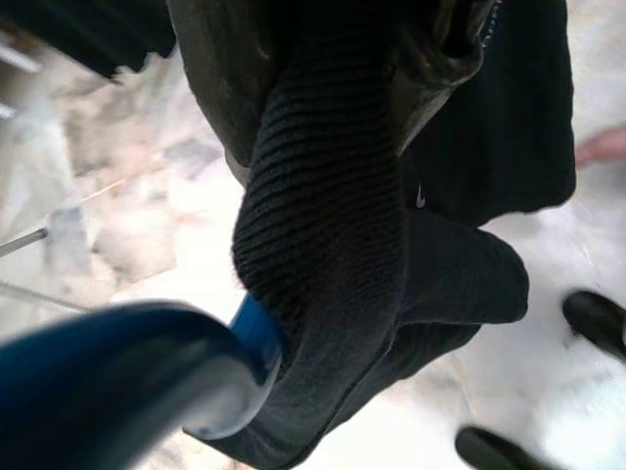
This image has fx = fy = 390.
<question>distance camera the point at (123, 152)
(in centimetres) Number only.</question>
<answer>107.7</answer>
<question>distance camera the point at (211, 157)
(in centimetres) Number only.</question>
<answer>95.0</answer>
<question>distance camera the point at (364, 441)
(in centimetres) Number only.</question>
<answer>72.1</answer>
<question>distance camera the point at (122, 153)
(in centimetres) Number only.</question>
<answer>107.6</answer>
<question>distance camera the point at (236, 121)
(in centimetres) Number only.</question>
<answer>6.5</answer>
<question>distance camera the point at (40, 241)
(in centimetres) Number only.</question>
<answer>117.8</answer>
